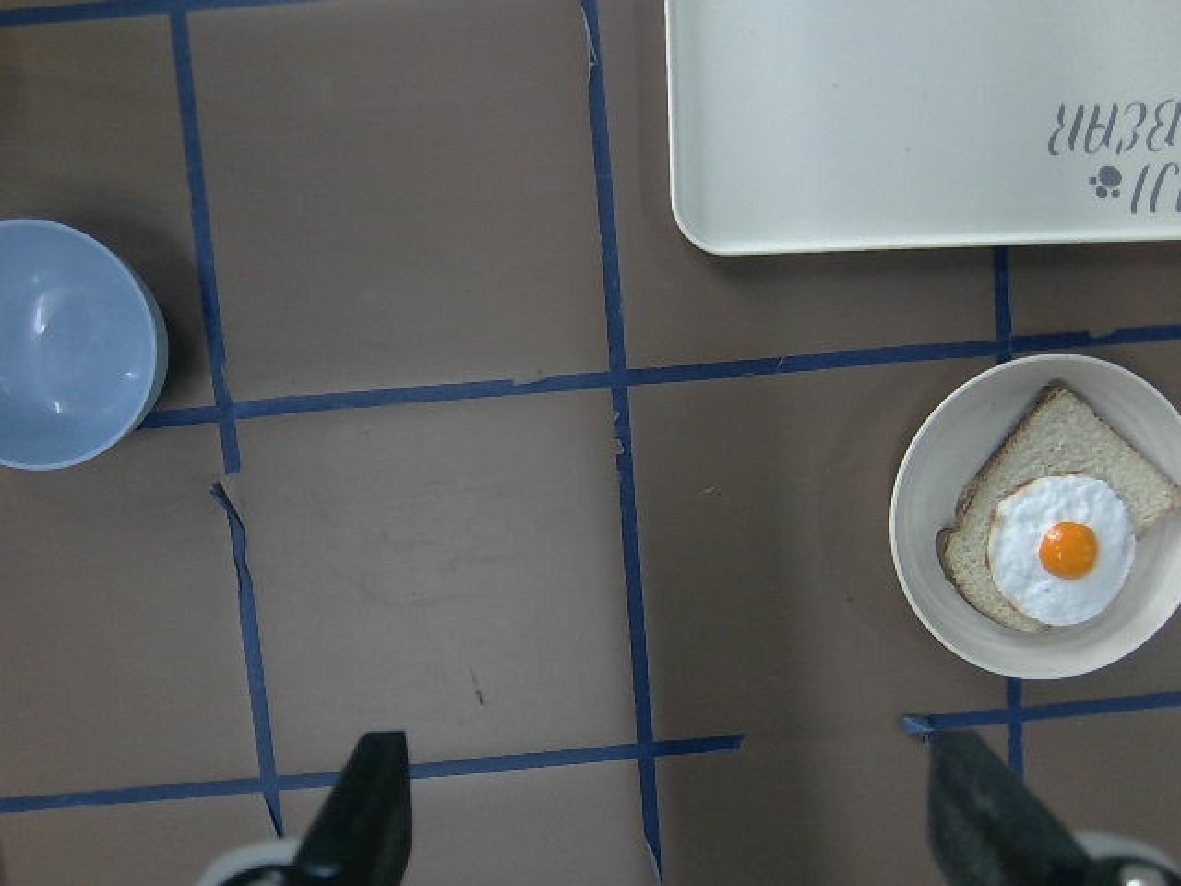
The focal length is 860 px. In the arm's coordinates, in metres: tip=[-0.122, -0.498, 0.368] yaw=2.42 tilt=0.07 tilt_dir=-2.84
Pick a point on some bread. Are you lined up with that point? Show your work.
Bread: pixel (1060, 438)
Where the gripper would land: (598, 510)
Gap right in the picture ≈ 0.278 m
Gap up in the picture ≈ 0.038 m
Picture right, in the arm's axes = (cos(yaw), sin(yaw)) = (cos(2.42), sin(2.42)) = (-0.751, 0.661)
Picture up, in the arm's axes = (-sin(yaw), cos(yaw)) = (-0.661, -0.751)
Move = gap right × picture right + gap up × picture up = 0.278 × (-0.751, 0.661) + 0.038 × (-0.661, -0.751) = (-0.234, 0.155) m
New position = tip + move = (-0.122, -0.498) + (-0.234, 0.155) = (-0.356, -0.343) m
Length of the move = √((-0.234)² + 0.155²) = 0.281 m
Lined up (within 0.02 m)? 0.281 ≥ 0.02, so no
